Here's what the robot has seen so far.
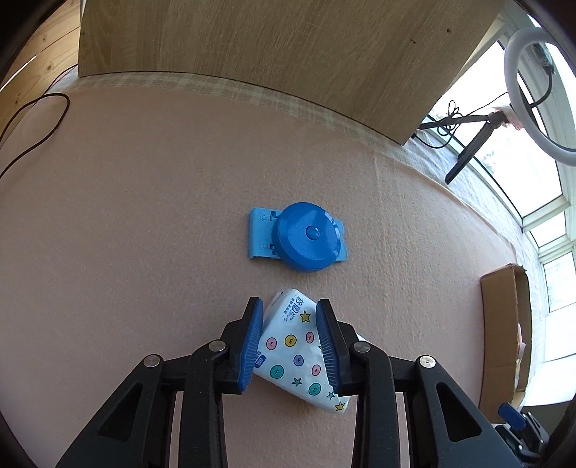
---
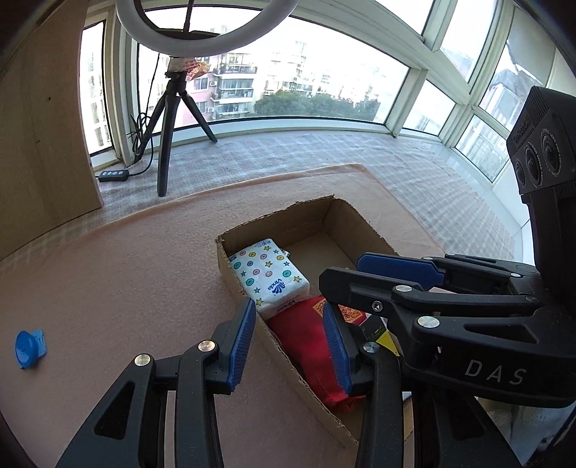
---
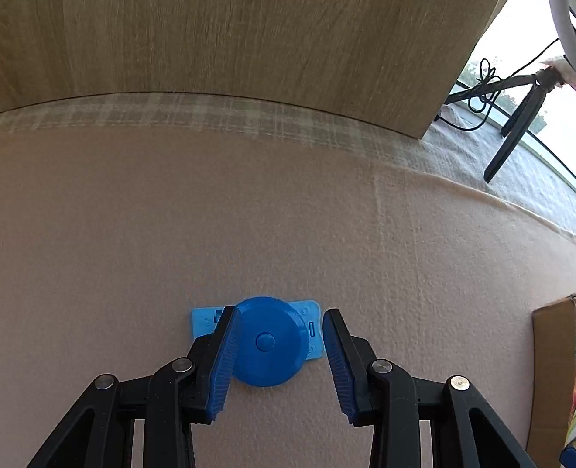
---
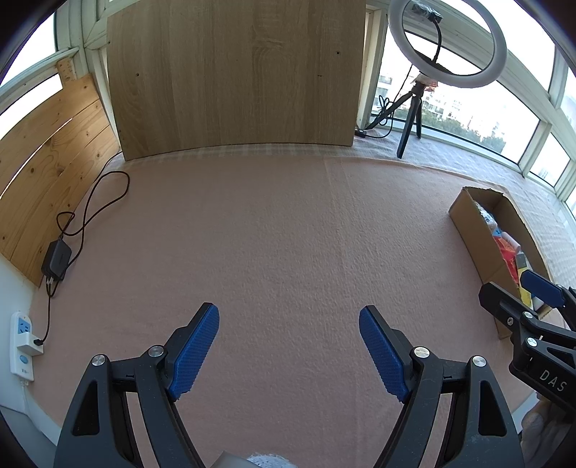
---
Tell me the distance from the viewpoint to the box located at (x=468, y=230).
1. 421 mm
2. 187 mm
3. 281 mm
3.
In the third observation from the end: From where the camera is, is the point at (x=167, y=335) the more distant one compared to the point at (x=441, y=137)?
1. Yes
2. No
2.
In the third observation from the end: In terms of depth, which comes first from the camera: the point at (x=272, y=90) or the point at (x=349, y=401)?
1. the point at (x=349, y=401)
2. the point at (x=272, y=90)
1.
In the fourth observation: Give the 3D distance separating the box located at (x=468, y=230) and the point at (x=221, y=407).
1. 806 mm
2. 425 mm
2.
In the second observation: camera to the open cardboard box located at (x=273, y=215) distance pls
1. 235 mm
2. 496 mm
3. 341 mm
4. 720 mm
1.
